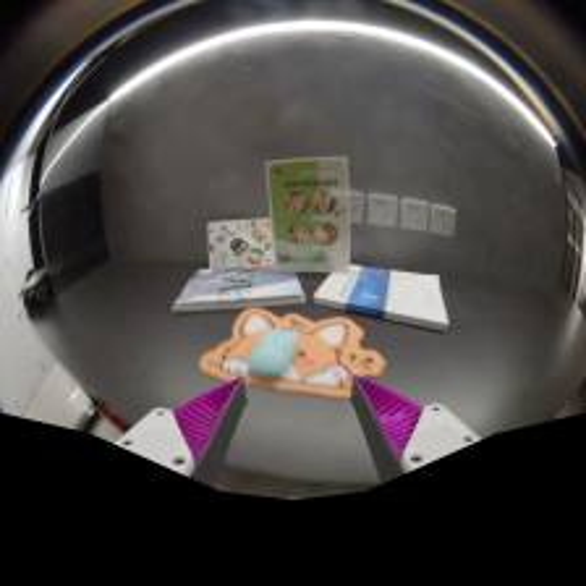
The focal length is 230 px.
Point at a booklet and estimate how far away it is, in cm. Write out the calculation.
Pixel: (307, 197)
Edges: (274, 217), (350, 212)
Size in the image = sqrt((350 - 274)**2 + (217 - 212)**2) = 76 px
Real size ~ 20.0 cm
Depth = focal length * real size / size in the image = 230 * 20.0 / 76 = 60.5 cm
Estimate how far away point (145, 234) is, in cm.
76.5
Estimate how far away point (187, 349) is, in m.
0.367
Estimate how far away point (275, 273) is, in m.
0.636
